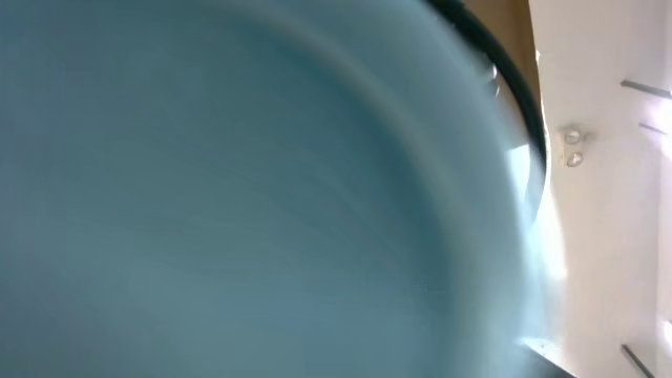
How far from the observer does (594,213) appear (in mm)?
2811

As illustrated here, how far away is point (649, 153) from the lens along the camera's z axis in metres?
2.57

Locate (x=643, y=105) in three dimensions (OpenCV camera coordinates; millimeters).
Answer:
(2234, -616, 2465)

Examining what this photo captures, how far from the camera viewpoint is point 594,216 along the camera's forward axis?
282.0 cm

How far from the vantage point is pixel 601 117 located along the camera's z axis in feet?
8.41

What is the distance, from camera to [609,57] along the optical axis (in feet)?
7.89

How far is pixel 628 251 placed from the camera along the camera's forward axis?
112.28 inches

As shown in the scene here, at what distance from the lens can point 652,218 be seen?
2.73 metres

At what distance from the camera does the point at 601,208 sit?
109.79 inches

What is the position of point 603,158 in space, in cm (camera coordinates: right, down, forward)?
(210.2, -25.1, 266.6)

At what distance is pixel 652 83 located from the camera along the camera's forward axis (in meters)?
2.40

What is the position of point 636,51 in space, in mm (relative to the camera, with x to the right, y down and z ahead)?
(2095, -964, 2361)

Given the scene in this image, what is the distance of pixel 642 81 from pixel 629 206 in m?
0.98

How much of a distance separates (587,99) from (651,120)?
46.8 centimetres
